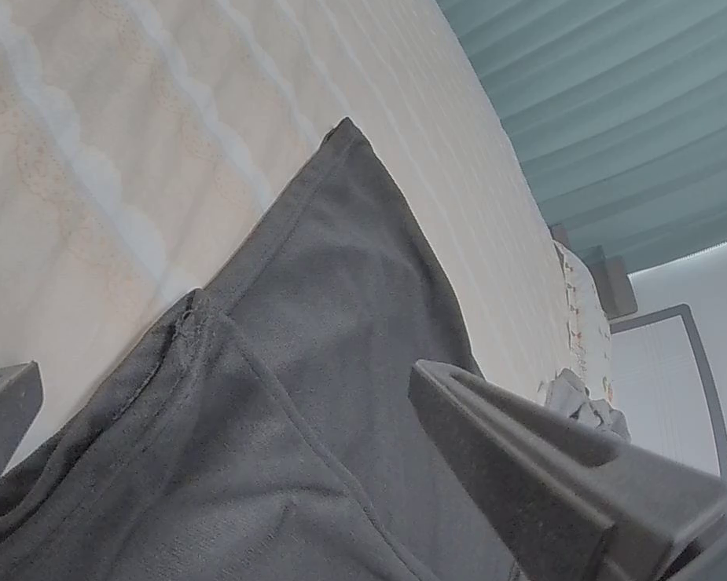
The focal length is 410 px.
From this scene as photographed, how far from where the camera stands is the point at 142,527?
12.4 centimetres

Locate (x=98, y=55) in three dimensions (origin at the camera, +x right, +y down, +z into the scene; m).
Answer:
(-0.108, -0.096, 0.126)

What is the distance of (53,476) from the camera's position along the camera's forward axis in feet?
0.32

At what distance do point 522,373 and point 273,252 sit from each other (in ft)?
1.84

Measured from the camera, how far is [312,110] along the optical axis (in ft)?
0.88

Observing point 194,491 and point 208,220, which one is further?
point 208,220

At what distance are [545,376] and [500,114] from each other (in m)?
1.17

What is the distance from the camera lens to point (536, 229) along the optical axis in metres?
1.21

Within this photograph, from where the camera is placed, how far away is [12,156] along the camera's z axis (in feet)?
0.32

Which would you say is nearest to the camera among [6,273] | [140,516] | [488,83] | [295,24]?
[6,273]

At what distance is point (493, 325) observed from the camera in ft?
1.82

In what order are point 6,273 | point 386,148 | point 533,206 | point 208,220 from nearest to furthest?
point 6,273, point 208,220, point 386,148, point 533,206

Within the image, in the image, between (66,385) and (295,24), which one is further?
(295,24)

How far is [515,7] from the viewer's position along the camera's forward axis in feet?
4.28

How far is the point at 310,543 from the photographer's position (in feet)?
0.63

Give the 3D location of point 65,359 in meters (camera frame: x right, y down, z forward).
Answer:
(-0.092, 0.028, 0.111)

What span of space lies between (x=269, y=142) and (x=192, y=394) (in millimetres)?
146

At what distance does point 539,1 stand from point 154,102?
164.6 centimetres

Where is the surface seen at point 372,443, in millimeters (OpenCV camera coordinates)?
(9, 92, 256)

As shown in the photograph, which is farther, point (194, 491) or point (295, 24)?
point (295, 24)

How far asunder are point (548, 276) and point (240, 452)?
3.753 feet

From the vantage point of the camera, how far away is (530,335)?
0.77 metres

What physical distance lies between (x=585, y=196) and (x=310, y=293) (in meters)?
1.87
